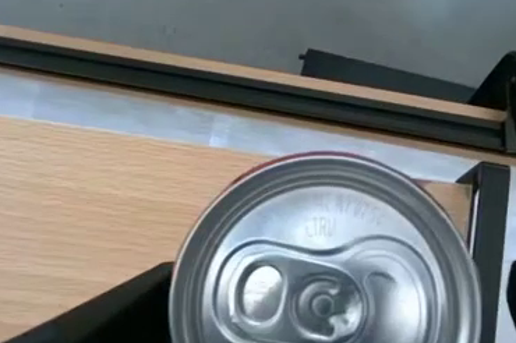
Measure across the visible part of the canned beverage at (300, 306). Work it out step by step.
Real span ≈ 6.1 cm
Edges: (170, 306), (479, 306)
Span in pixels = 479 − 170 = 309 px
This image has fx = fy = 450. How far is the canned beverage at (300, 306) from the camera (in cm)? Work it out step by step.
Distance = focal length × real span / span in pixels = 450 × 6.1 / 309 = 8.9 cm
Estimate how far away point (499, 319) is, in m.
0.335
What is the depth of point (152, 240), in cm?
20.3
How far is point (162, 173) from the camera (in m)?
0.208
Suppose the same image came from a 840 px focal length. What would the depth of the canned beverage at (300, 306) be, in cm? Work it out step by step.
Distance = focal length × real span / span in pixels = 840 × 6.1 / 309 = 16.6 cm
